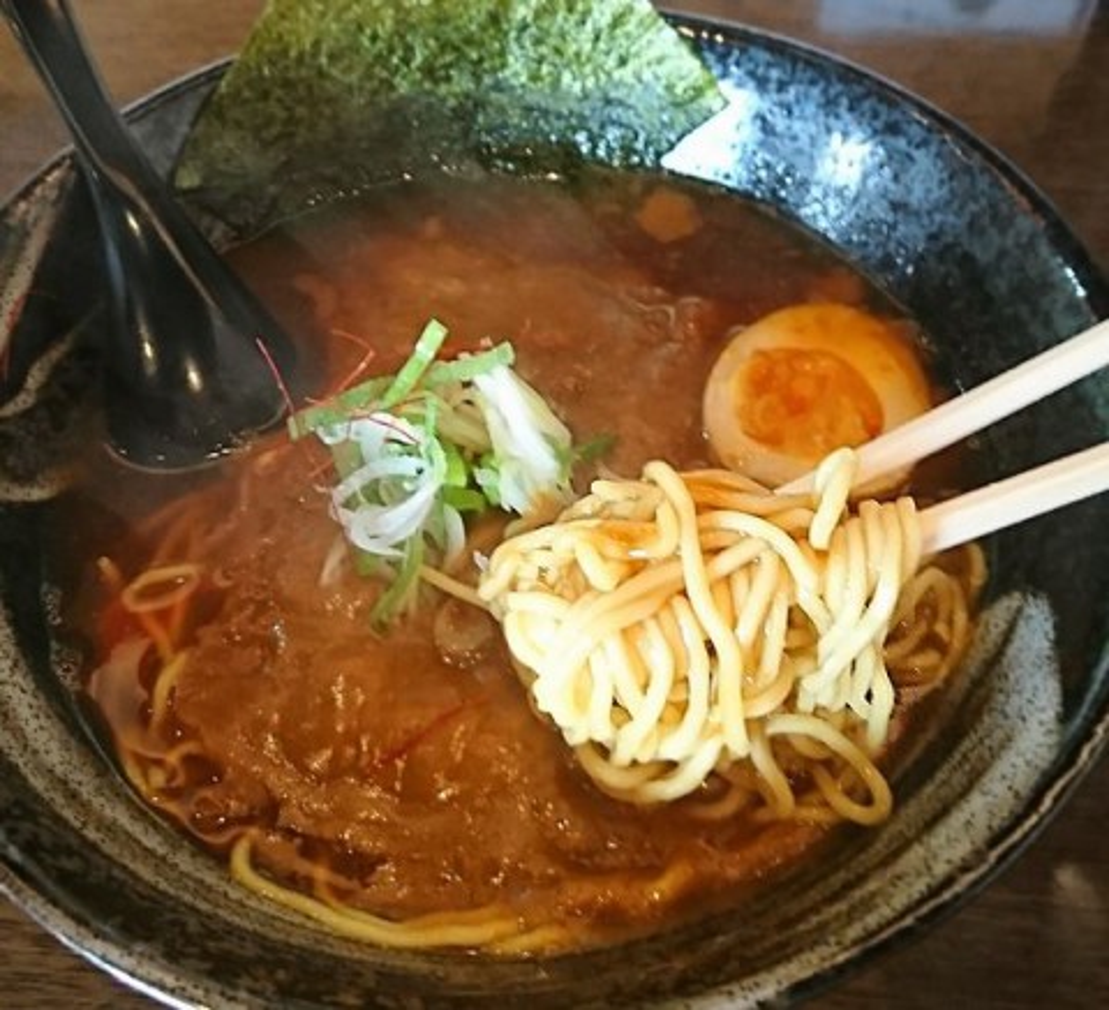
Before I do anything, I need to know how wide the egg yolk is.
About 3.3 cm
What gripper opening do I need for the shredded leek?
About 4.8 cm
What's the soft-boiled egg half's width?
About 4.4 cm
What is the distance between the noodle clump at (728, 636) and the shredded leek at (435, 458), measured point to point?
About 7.9 cm
